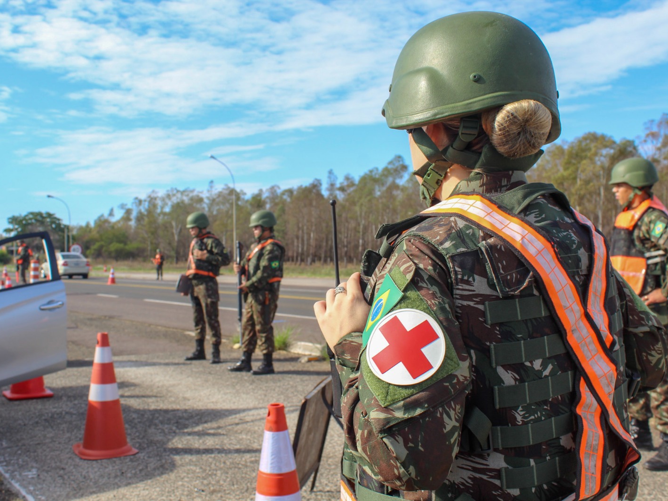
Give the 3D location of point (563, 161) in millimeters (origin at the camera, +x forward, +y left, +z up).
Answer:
(49678, -20204, 7793)

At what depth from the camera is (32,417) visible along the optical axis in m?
4.94

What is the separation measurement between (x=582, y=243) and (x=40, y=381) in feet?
18.9

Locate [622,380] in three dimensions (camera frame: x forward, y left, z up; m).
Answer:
(1.46, -0.74, -0.34)

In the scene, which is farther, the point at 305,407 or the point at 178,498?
the point at 178,498

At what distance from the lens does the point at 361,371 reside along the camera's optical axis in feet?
3.93

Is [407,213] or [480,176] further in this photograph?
[407,213]

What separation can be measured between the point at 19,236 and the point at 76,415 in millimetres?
1716

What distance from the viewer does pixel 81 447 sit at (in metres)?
4.16

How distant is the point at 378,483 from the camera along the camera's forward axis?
1.34 metres

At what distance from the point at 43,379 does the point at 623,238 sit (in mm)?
5658

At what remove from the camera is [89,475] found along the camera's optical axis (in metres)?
3.69

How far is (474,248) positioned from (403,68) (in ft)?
2.11

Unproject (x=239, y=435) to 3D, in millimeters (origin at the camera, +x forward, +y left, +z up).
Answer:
(4537, 771, -1512)

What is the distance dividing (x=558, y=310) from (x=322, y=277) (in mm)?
32156

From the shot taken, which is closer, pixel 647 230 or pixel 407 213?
pixel 647 230

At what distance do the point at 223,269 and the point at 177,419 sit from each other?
126 feet

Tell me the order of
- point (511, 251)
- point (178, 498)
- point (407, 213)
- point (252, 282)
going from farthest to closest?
point (407, 213) > point (252, 282) > point (178, 498) > point (511, 251)

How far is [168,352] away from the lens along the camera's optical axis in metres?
8.32

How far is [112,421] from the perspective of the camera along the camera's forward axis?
4.09 m

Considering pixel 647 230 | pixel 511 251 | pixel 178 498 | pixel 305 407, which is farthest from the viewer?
pixel 647 230

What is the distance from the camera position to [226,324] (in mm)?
11806

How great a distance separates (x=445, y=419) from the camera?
1.12 metres
